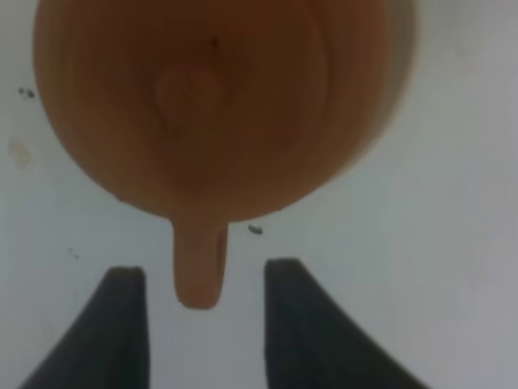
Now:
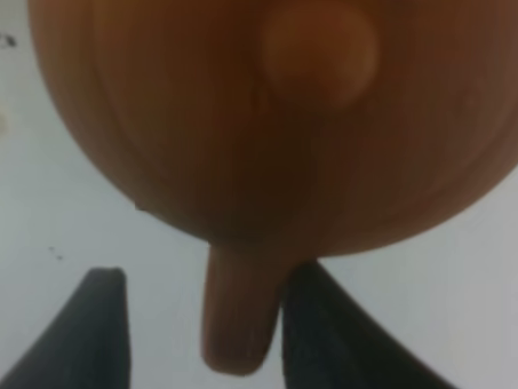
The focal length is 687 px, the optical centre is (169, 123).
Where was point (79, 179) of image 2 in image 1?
[86, 193]
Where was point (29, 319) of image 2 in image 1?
[58, 308]
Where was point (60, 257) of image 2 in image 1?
[77, 256]
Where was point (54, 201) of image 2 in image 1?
[69, 212]
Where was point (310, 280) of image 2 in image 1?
on the gripper
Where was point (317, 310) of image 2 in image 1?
on the gripper
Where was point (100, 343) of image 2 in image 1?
on the gripper
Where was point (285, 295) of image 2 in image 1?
on the gripper
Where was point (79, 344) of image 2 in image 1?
on the gripper
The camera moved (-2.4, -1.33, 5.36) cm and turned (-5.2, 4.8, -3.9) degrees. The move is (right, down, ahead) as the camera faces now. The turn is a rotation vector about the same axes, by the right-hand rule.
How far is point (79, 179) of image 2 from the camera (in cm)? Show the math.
Same point in image 1: (86, 193)
Lens distortion: small
With the camera's turn undone = (86, 193) rotated by (5.2, -4.8, 3.9) degrees = (25, 123)
Disparity in y = 123 − 179 = -56 px
Pixels from centre = 123 − 123 = 0 px
Depth = (focal length × move down − pixels from centre × move ahead) / disparity = (687 × (-1.33) − 0 × 5.36) / (-56) = (-913.71 − 0) / (-56) = -913.71 / (-56) = 16.3 cm
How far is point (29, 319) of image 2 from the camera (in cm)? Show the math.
Same point in image 1: (58, 308)
Lens distortion: small
With the camera's turn undone = (58, 308) rotated by (5.2, -4.8, 3.9) degrees = (-9, 235)
Disparity in y = 235 − 319 = -84 px
Pixels from centre = 235 − 123 = 112 px
Depth = (focal length × move down − pixels from centre × move ahead) / disparity = (687 × (-1.33) − 112 × 5.36) / (-84) = (-913.71 − 600.32) / (-84) = -1514.03 / (-84) = 18.0 cm
